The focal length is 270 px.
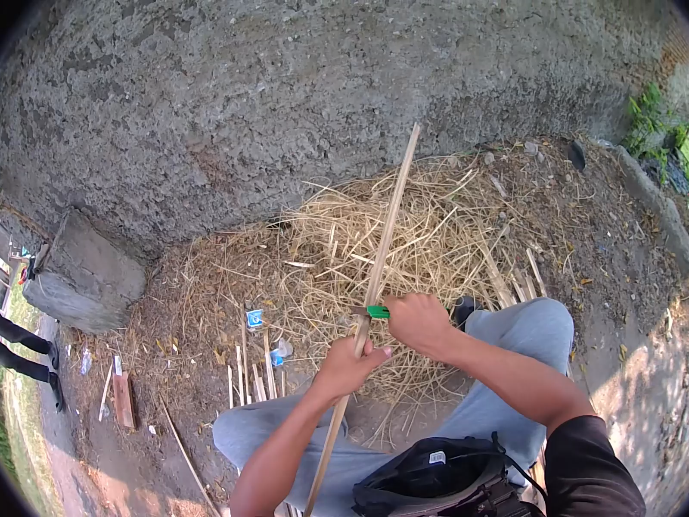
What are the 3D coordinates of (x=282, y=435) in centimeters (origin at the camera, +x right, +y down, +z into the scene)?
(-8.7, 24.1, 29.8)

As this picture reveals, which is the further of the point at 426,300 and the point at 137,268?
the point at 137,268

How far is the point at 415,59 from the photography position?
2.107ft

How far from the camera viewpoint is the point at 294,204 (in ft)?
3.51

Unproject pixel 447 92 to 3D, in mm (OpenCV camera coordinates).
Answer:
(367, -604, 773)

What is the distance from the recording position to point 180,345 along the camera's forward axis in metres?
0.90

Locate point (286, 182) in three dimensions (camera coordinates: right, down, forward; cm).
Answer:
(-22.1, -28.8, 97.2)

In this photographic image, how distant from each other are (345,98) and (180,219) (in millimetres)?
802

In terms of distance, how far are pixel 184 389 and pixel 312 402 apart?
0.88 m

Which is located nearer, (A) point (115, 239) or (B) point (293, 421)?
(B) point (293, 421)

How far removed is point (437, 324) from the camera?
1.185 ft

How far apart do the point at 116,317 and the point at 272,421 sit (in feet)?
3.74

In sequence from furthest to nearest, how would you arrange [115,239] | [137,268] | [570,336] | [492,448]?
1. [137,268]
2. [115,239]
3. [570,336]
4. [492,448]

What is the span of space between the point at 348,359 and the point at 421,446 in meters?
0.18

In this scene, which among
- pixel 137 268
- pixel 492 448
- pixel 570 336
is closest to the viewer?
pixel 492 448

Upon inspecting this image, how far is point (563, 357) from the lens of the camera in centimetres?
29.2

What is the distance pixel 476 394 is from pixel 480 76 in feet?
3.33

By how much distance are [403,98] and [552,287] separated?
0.87 metres

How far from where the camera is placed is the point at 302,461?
1.097 feet

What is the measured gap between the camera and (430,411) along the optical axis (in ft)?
2.22

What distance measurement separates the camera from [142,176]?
709mm

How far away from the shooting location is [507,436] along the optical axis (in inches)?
11.76

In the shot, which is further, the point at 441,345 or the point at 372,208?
the point at 372,208
